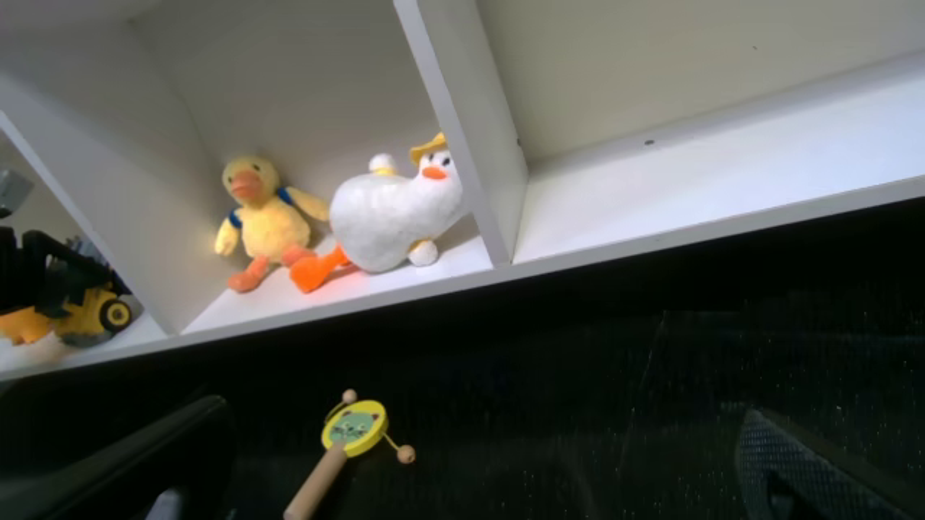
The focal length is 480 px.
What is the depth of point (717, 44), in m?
0.415
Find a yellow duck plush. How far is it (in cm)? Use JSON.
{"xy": [270, 224], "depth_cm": 46.0}
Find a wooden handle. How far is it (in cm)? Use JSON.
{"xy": [320, 481], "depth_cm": 31.4}
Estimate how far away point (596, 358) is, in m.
0.342
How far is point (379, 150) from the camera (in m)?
0.479
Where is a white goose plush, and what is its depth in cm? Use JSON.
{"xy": [393, 211], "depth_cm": 34.3}
